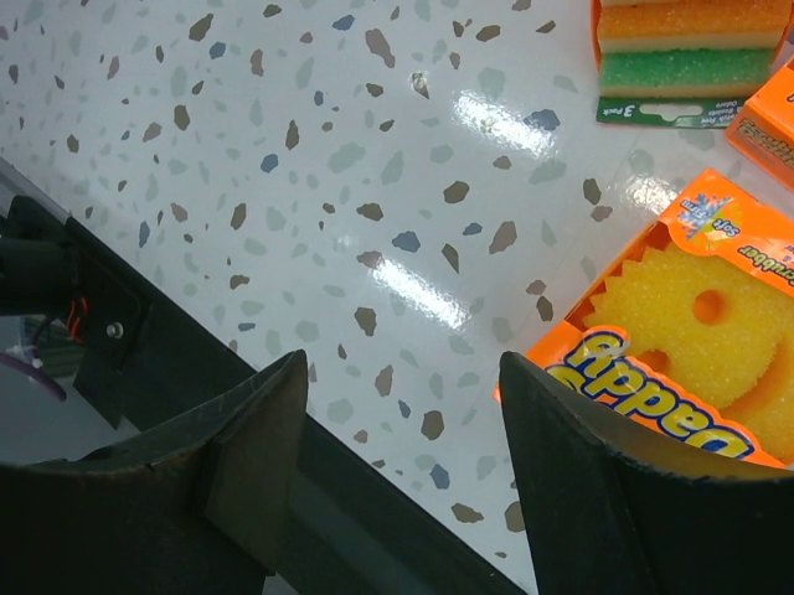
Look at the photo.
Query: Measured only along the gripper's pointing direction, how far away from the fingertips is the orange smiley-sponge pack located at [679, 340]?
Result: Close to 3.9 cm.
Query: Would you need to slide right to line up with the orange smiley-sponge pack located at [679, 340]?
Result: yep
